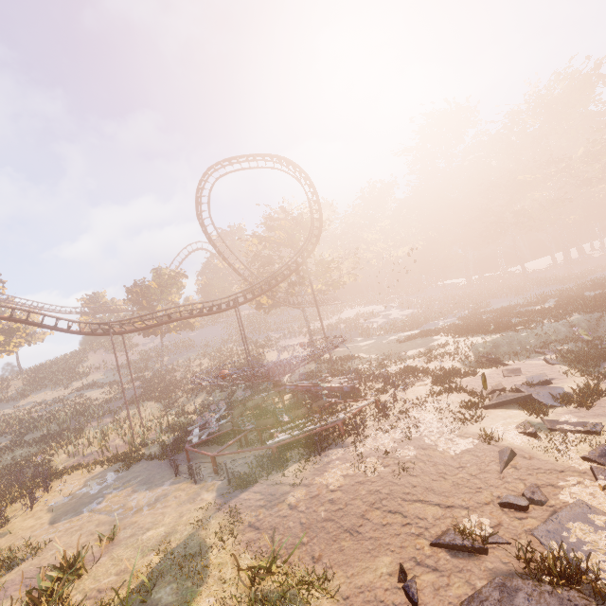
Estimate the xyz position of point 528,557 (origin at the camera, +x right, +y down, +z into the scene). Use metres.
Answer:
(4.52, 5.09, 6.07)

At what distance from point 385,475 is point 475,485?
2.57 metres

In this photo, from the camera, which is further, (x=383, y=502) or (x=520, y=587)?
(x=383, y=502)

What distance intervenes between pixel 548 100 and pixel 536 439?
6924 cm

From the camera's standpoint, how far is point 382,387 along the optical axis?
19594 mm

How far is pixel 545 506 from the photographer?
739cm

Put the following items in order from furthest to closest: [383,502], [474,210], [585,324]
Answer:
[474,210], [585,324], [383,502]

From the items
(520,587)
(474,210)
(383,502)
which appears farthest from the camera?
(474,210)

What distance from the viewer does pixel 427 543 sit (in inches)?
283

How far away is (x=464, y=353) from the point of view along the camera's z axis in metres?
21.7

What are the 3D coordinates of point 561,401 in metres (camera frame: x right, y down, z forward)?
(10.32, 3.91, 12.08)

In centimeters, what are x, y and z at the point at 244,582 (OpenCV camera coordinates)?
(-143, 686, 743)

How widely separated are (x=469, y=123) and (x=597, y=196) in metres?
34.4

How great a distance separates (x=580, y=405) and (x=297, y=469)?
36.5 ft

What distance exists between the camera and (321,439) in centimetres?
1363

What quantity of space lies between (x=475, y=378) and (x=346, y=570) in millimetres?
14460

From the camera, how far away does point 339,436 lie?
13.6 meters

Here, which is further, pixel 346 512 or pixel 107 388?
pixel 107 388

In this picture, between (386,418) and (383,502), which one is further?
(386,418)

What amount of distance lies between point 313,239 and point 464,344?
22397 millimetres

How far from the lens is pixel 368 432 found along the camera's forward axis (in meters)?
13.6

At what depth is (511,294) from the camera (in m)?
49.8

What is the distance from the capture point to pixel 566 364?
53.9 ft
